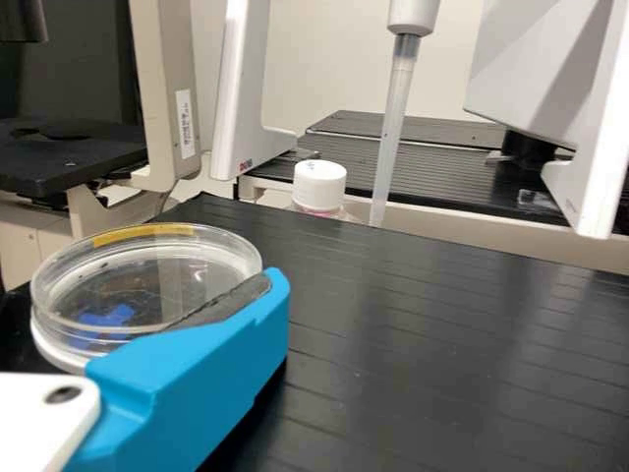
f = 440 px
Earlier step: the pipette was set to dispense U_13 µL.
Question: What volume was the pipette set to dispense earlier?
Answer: U_13 µL

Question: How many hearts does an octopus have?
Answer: An octopus has three hearts.

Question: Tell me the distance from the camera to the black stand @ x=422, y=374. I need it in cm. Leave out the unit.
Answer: 17.5

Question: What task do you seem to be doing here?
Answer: Handling a petri dish

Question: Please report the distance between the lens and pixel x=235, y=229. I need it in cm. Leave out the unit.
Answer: 29.2

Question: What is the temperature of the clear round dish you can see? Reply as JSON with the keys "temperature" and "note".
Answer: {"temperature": null, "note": "can't tell from the photo"}

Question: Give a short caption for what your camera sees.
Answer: Robot gripper at a lab bench

